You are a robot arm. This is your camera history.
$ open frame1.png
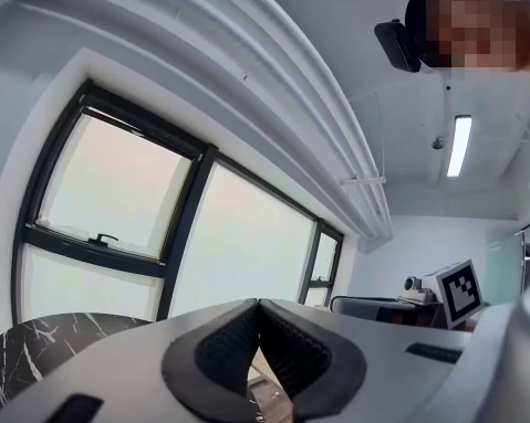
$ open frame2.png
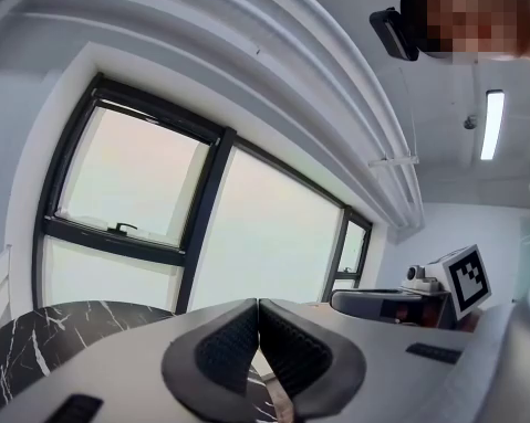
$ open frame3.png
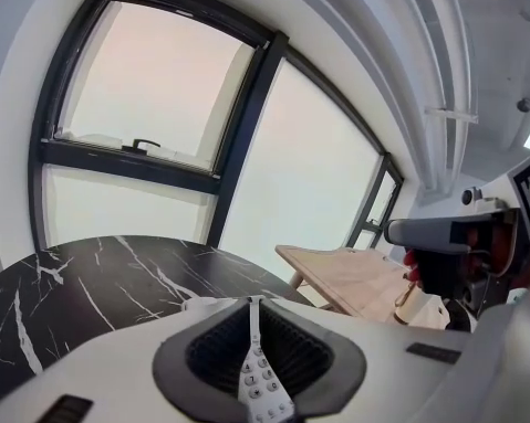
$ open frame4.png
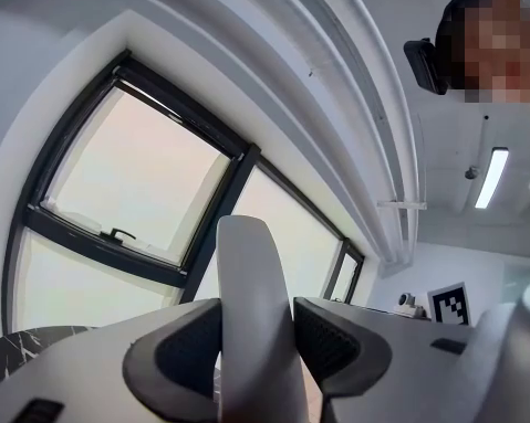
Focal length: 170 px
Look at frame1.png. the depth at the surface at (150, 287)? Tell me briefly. 87.7 cm, roughly.
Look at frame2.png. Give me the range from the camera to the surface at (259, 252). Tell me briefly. About 132.3 cm.
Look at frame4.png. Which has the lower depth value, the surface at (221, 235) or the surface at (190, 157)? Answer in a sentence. The surface at (221, 235) is nearer the lens.
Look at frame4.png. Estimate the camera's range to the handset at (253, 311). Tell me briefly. Roughly 9.0 cm from the viewpoint.
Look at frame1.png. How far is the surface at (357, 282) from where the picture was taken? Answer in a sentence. The depth is 293.7 cm.
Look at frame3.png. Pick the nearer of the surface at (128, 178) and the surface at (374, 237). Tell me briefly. Closer: the surface at (128, 178)
